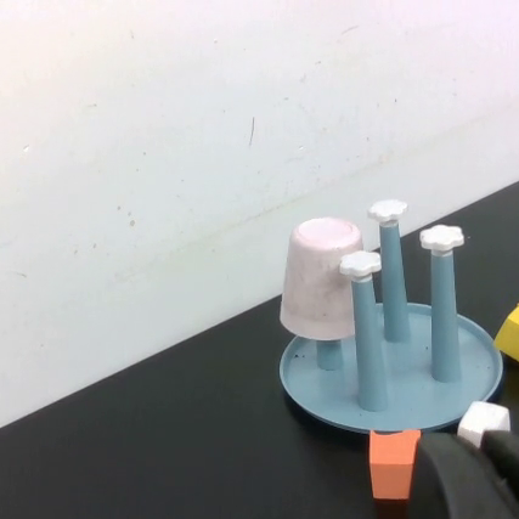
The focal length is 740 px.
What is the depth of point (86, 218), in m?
0.690
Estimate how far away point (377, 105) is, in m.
0.835
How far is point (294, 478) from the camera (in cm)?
58.3
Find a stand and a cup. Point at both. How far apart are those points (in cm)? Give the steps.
Stand: pixel (410, 407), depth ≈ 63.9 cm
Cup: pixel (320, 280), depth ≈ 63.3 cm
Offset across the image ≈ 13.5 cm
Depth offset = 63.9 - 63.3 = 0.6 cm
Distance = √(offset across the image² + depth offset²) = √(13.5² + 0.6²) = 13.5 cm
